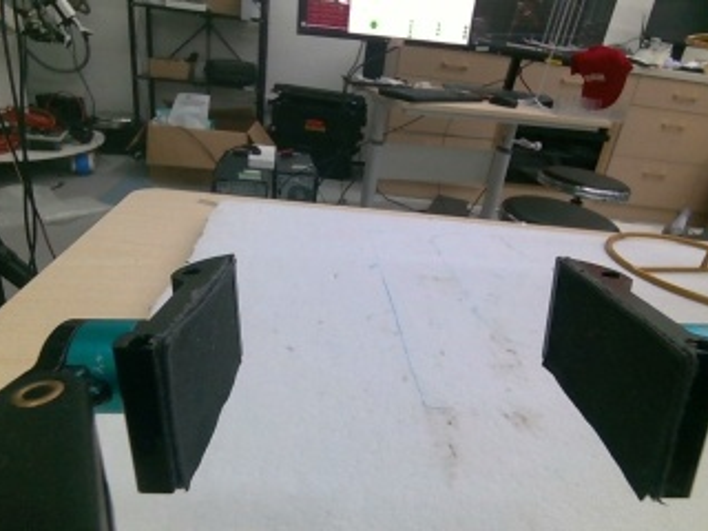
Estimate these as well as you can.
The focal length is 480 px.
Pixel column 324, row 74 sits 3.00 m from the camera.
The estimated depth of pixel column 231, row 235 from the camera is 0.36 m.
The photo places pixel column 397, row 120 at a depth of 2.60 m.
Between pixel column 237, row 102 and pixel column 565, row 317, the one lying at greater depth is pixel column 237, row 102.
Measured from the camera, the farther of pixel column 675, row 142 and pixel column 328, row 209 is pixel column 675, row 142.
The actual distance between pixel column 328, row 209 and pixel column 565, row 317 is close to 0.36 m.
